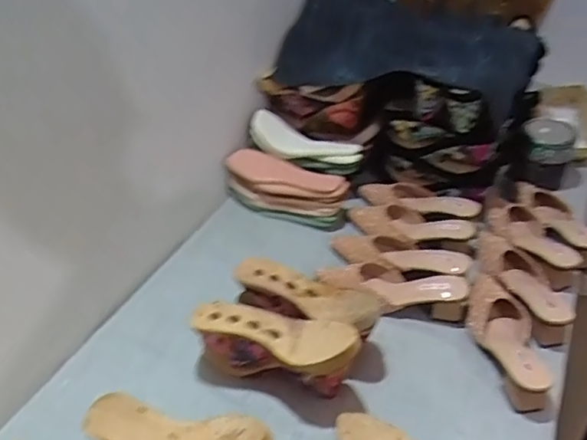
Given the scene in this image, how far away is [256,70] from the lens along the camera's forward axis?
1.145m

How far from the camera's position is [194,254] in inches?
43.48

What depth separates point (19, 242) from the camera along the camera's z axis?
76.6 centimetres

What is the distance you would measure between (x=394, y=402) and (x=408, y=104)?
0.553 m

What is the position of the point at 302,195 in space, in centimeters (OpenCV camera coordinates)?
(1.8, -5.1, 109.3)

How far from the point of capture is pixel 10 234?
0.759 m

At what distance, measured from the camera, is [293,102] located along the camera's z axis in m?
1.190

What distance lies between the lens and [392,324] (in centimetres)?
87.5

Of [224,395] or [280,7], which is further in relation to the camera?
[280,7]

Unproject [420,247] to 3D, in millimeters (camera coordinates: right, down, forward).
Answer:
(243, 52, 1017)

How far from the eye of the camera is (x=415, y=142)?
1091mm

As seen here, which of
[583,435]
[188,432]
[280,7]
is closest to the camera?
[188,432]

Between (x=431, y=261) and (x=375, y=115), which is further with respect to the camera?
(x=375, y=115)

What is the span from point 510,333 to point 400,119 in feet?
1.510

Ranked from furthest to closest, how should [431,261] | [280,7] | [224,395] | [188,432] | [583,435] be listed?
[583,435] → [280,7] → [431,261] → [224,395] → [188,432]

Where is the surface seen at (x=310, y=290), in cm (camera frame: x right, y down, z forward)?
(2.7, 11.1, 84.1)

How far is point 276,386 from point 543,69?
3.077ft

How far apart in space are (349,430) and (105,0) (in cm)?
99.0

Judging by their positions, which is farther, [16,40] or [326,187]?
[326,187]

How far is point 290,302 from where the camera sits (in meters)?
0.823

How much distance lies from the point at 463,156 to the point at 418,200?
0.425 feet

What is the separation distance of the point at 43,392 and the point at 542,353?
2.500 feet

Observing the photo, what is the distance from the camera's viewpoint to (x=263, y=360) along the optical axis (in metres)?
0.778
